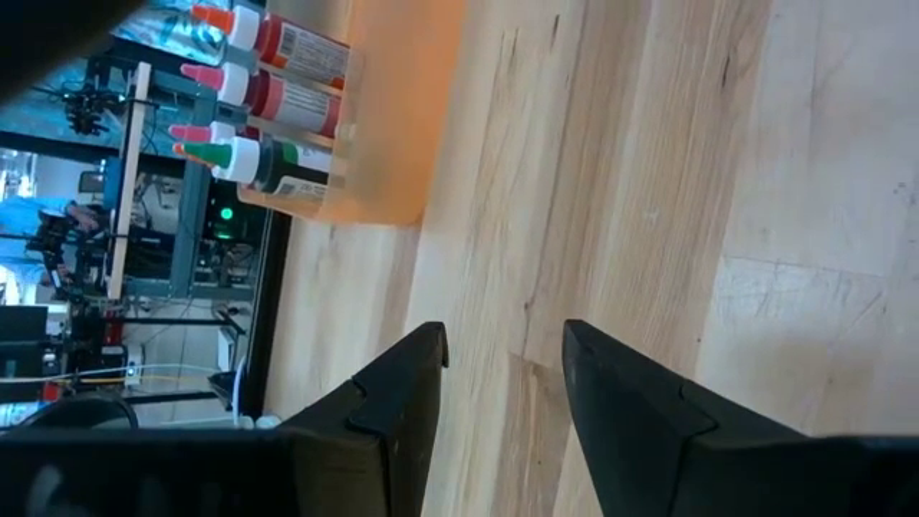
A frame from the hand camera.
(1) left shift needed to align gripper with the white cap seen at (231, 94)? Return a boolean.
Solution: true
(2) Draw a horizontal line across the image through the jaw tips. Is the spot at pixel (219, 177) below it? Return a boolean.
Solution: false
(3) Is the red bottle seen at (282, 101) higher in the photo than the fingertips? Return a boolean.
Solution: true
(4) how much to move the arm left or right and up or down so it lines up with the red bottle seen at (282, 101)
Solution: left 14.4 cm, up 5.1 cm
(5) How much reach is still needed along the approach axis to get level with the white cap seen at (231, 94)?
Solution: 24.6 cm
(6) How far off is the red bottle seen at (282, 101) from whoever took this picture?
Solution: 34.0 cm
